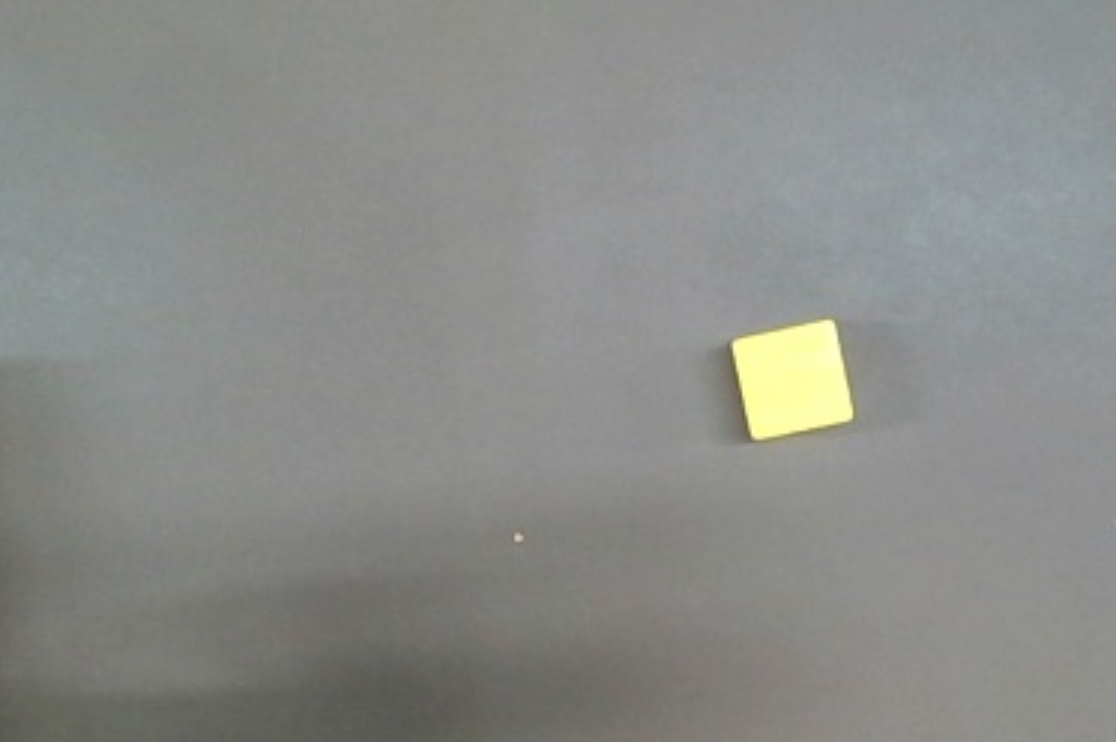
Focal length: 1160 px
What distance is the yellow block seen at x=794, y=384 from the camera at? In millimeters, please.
557 millimeters.
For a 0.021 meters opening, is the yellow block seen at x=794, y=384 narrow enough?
No.
